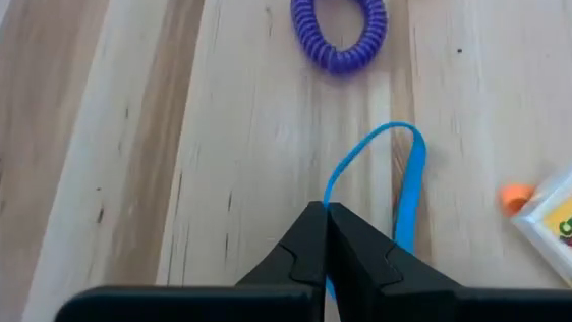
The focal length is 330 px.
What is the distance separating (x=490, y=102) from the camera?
144 millimetres

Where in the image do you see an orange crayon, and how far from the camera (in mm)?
(516,195), 128 mm

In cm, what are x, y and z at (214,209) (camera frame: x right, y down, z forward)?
(-2.8, 1.9, 12.9)

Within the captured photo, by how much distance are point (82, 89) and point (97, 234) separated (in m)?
0.06

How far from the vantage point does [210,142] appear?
0.448 ft

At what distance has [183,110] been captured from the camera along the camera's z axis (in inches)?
5.52

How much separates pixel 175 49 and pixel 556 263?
0.17m

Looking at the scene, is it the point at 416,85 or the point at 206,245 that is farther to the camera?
the point at 416,85

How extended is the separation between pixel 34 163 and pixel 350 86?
134 millimetres

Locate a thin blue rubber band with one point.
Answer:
[404,186]

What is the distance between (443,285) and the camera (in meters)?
0.06

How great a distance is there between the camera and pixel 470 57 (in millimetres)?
151

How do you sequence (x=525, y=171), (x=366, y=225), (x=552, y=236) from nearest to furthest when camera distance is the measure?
(x=366, y=225)
(x=552, y=236)
(x=525, y=171)

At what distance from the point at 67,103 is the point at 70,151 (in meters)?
0.02

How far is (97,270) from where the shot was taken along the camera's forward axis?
0.12 metres

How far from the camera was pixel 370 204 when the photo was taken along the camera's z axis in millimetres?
131

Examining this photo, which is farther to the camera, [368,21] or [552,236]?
[368,21]

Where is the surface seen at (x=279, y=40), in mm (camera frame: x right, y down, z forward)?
(-3, -55, 151)

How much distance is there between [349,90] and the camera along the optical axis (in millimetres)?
144
